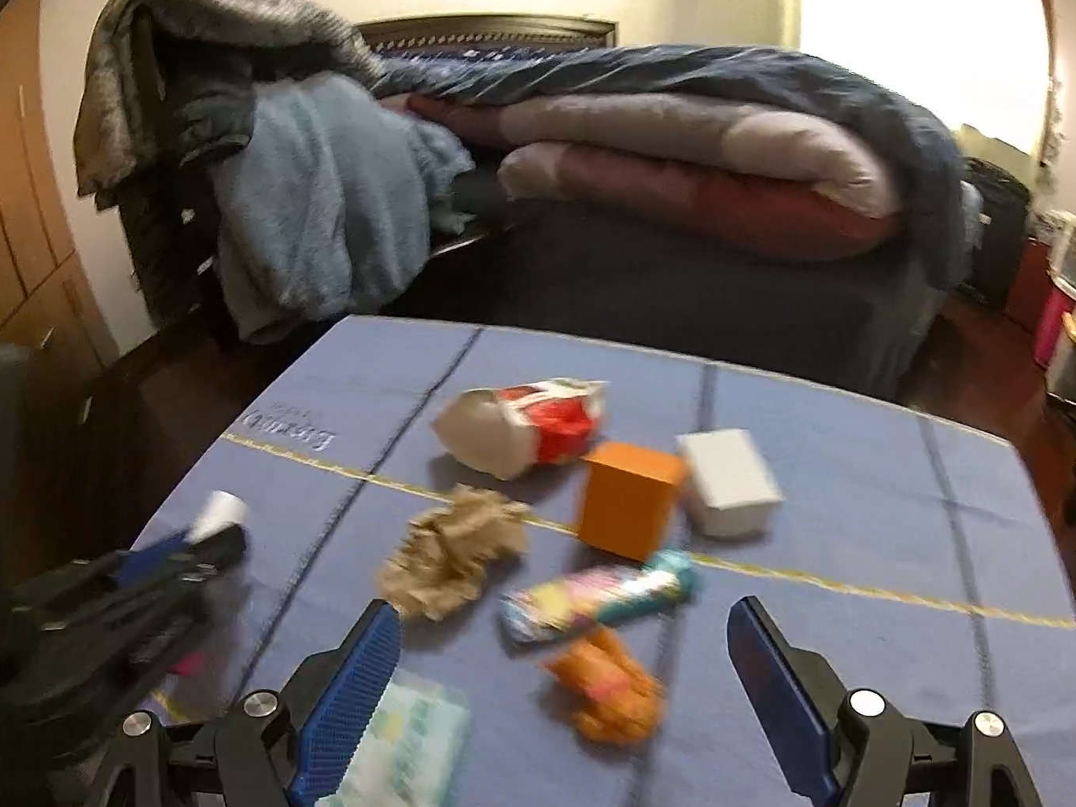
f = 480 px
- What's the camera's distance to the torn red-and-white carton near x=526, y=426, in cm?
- Looks like 20.7 cm.
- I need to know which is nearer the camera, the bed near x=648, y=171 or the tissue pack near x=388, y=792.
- It's the tissue pack.
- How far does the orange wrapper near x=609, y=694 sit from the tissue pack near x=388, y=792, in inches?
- roughly 3.2 in
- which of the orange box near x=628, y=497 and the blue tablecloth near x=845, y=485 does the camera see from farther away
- The blue tablecloth is the more distant one.
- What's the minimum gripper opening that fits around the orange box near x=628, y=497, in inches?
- 1.4 in wide.
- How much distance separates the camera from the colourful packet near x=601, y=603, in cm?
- About 17.9 cm from the camera.
